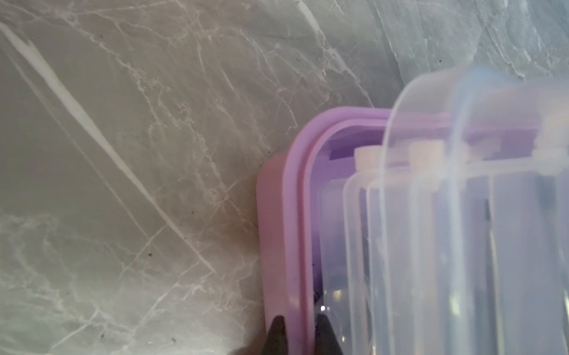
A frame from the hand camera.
Can you tell how far the spot at 5,230 is from the camera?
About 11.6 centimeters

What's the z-distance of the spot at 60,258 from the camera?
About 12.2 centimeters

Camera-to-spot at 153,279 range?
About 13.3 centimeters

Is the spot at 529,64 nearer than 12 centimeters to the camera or not? Reply YES or NO.
NO

Say how far the spot at 60,258 is from the spot at 382,91.
About 19.2 centimeters

Which of these is closer to the viewer: the spot at 475,30 or the spot at 288,41?
The spot at 288,41

